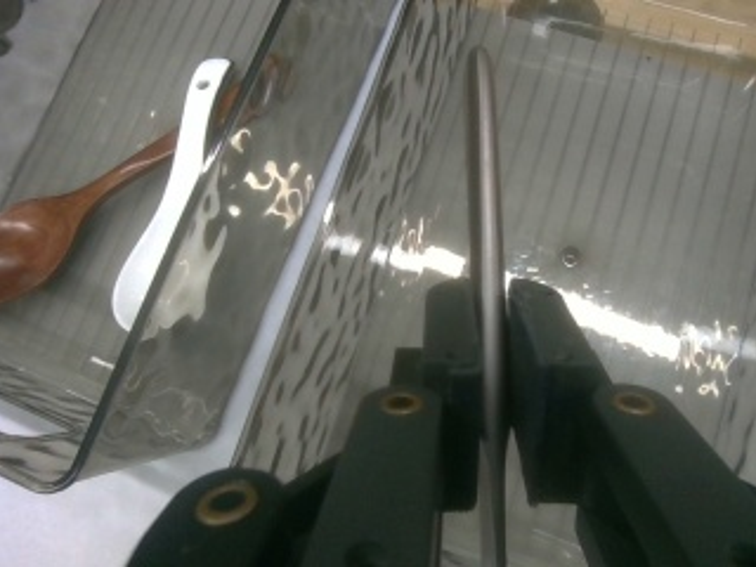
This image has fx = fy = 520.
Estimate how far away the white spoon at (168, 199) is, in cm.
23.4
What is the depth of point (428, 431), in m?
0.064
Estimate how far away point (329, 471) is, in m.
0.068
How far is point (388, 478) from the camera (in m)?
0.056
